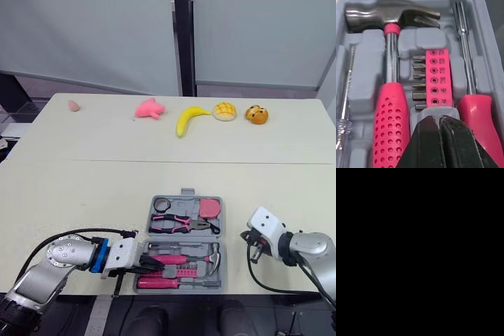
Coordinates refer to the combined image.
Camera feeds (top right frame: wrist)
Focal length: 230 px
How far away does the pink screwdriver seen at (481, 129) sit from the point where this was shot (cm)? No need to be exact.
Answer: Roughly 13 cm.
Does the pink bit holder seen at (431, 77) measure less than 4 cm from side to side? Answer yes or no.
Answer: Yes.
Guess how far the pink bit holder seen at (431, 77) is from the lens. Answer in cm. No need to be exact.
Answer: Roughly 15 cm.
